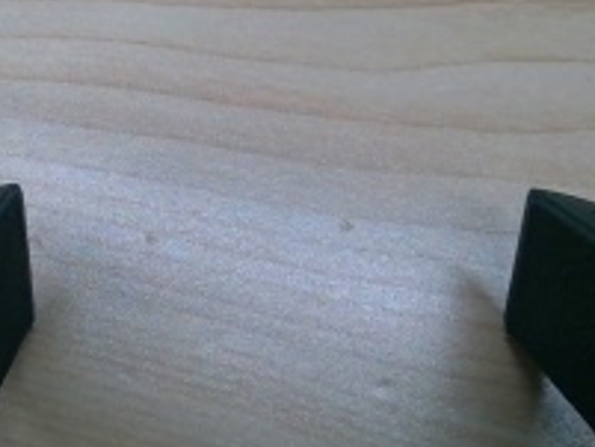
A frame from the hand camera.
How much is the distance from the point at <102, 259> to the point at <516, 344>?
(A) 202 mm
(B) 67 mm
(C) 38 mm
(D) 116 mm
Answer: (B)
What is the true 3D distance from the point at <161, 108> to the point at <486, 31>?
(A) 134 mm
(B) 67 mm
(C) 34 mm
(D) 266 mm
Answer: (B)
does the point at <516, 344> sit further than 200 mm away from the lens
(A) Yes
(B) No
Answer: (B)
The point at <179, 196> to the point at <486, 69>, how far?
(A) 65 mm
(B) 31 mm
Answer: (A)
